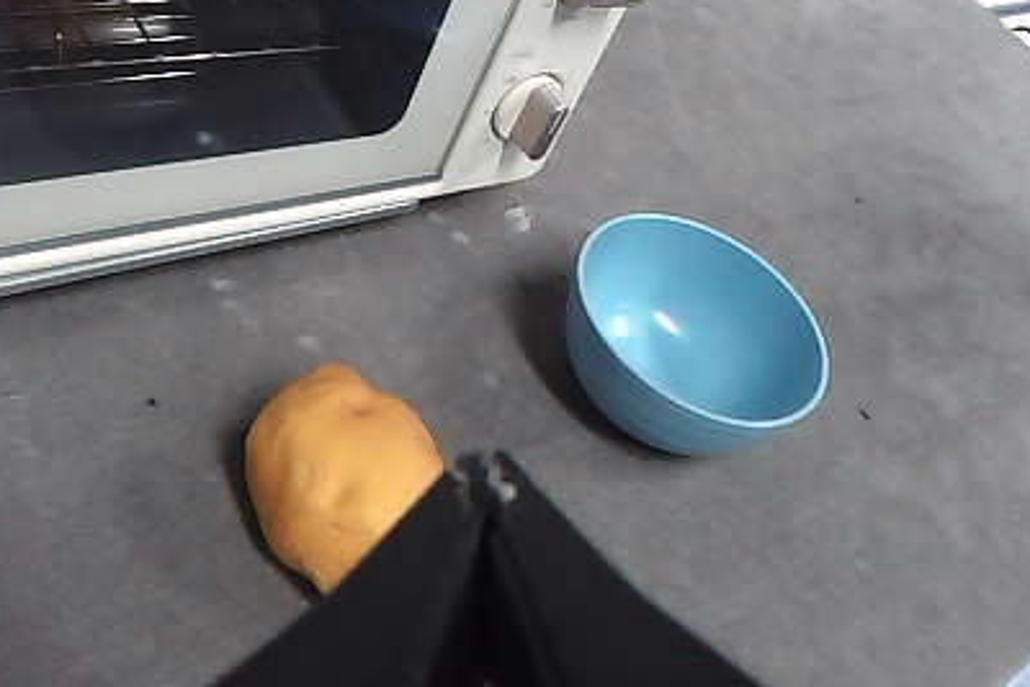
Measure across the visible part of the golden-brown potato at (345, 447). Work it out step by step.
Real size ≈ 6.6 cm
Opposite edges: (262, 536), (395, 396)
Apparent size = √((395 − 262)² + (536 − 396)²) = 193 px
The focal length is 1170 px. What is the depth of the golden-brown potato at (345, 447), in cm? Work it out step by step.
Distance = focal length × real size ÷ apparent size = 1170 × 6.6 ÷ 193 = 40.0 cm
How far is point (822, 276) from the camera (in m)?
0.666
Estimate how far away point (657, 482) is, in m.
0.514
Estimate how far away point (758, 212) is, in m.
0.689
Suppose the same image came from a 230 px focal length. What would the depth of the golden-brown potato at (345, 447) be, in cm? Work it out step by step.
Distance = focal length × real size ÷ apparent size = 230 × 6.6 ÷ 193 = 7.9 cm
